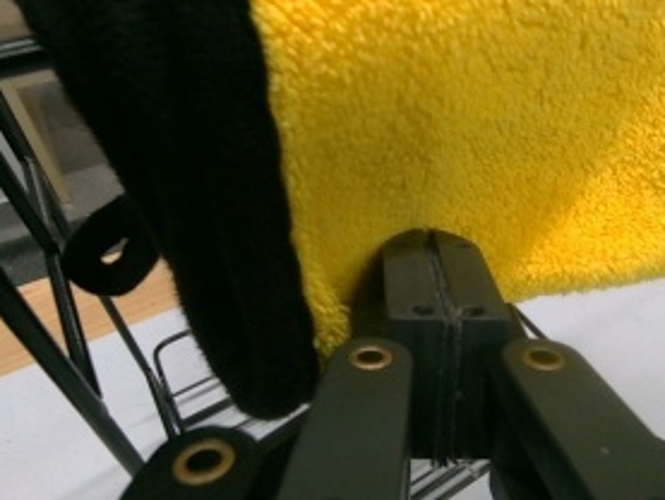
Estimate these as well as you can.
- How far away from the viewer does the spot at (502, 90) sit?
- 8.7 centimeters.
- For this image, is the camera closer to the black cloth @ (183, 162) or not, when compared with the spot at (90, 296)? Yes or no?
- Yes.
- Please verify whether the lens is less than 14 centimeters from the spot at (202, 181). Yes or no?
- Yes.
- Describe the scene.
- A dark gripper with its jaws together is in front of a fuzzy yellow cloth. A black cloth with a small loop hangs beside it on the left. Thin black wire bars and a white surface are visible behind and below.
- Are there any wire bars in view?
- Yes, thin dark wire bars are visible.
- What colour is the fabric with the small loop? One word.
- Black
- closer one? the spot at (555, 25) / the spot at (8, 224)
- The spot at (555, 25).
